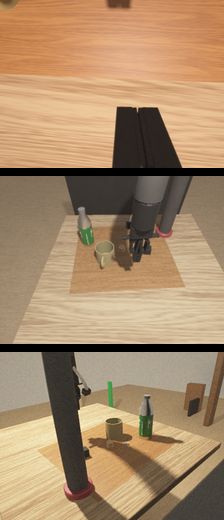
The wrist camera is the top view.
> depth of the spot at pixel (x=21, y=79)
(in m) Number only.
0.256
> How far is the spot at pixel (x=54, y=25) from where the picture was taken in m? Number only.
0.215
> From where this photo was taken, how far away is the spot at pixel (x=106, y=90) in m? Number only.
0.259
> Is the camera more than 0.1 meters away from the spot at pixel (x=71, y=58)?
Yes
